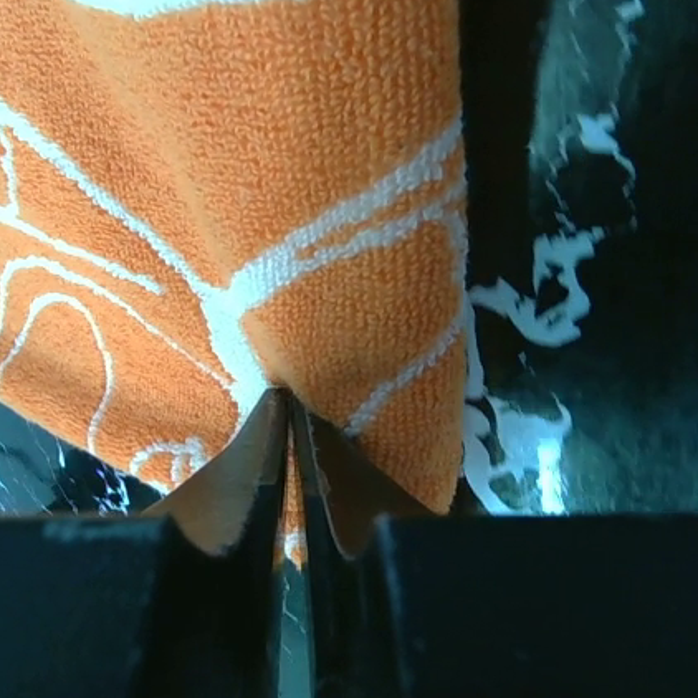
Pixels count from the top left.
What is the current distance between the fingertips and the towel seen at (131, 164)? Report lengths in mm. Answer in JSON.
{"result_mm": 63}

